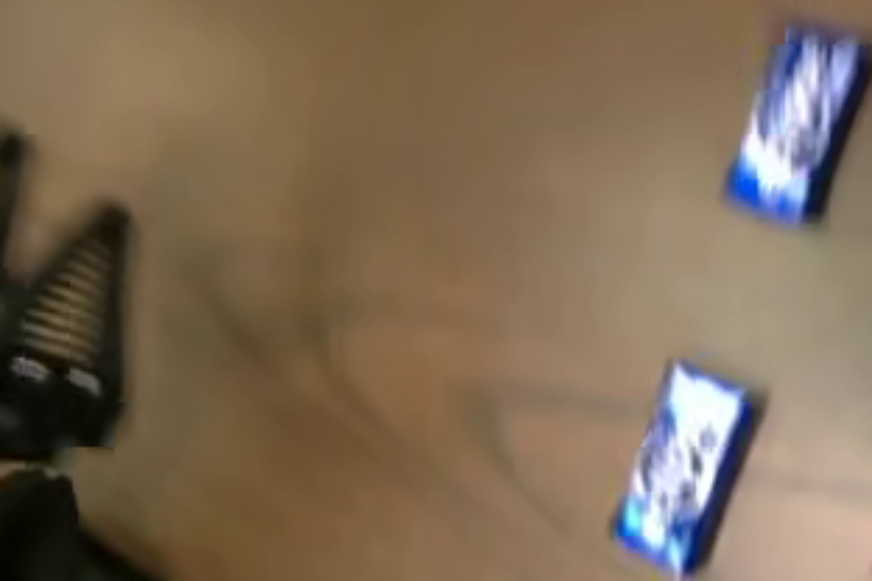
Please work out how wide one of the blue candies is. Report lengths in millimetres.
41 mm
Give the depth of the blue candies relative to the camera. Report lengths in millimetres.
366 mm
What is the longest measurement of one of the blue candies, in millimetres?
79 mm
